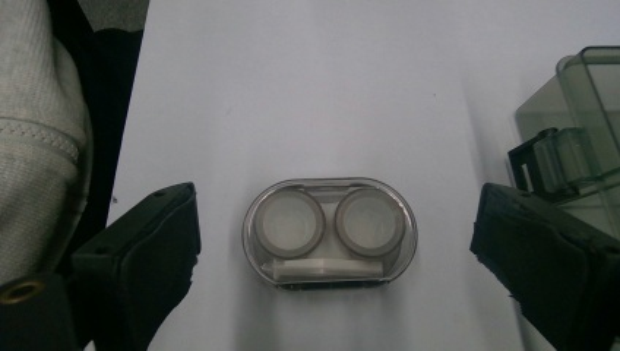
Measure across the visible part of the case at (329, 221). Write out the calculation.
True size ~ 4.0 cm
Endpoints: (328, 179), (331, 284)
Size in the image = sqrt((331 - 328)**2 + (284 - 179)**2) = 105 px
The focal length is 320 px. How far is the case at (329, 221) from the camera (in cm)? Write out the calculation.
Distance = focal length * true size / size in the image = 320 * 4.0 / 105 = 12.2 cm
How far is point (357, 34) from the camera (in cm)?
16.9
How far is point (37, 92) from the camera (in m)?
0.157
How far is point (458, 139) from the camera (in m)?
0.150
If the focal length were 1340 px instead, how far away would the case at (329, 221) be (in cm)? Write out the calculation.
Distance = focal length * true size / size in the image = 1340 * 4.0 / 105 = 51.0 cm
